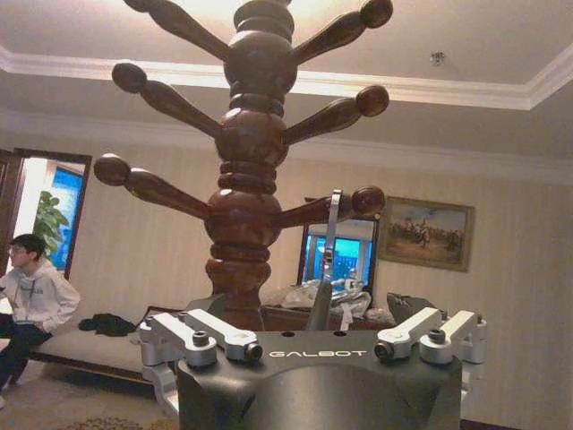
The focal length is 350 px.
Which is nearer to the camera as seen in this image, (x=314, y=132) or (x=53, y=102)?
(x=314, y=132)

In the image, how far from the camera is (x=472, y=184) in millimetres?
3368

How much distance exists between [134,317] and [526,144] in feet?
13.176

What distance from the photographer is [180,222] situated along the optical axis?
3638 mm

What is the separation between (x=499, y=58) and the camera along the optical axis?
2102 mm

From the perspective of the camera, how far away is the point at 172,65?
2689mm

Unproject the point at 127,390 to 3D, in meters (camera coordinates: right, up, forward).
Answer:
(-1.366, -1.454, 2.983)

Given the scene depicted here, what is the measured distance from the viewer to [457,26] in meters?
1.882

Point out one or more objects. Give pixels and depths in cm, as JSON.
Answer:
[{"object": "wooden coat stand", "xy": [243, 179], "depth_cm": 37.9}, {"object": "sofa", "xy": [94, 350], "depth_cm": 280.2}]

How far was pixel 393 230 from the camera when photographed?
3.389 meters

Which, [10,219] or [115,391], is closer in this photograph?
[115,391]

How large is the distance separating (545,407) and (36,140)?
5.753 metres

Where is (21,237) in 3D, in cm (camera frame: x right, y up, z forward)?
(-207.5, -14.2, 272.0)

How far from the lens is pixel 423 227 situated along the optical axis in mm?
3361

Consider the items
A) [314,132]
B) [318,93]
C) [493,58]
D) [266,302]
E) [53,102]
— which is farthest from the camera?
[53,102]

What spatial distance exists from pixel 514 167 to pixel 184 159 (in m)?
3.264

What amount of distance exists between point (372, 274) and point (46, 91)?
349.2 centimetres

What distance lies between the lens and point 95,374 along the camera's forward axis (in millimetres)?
3174
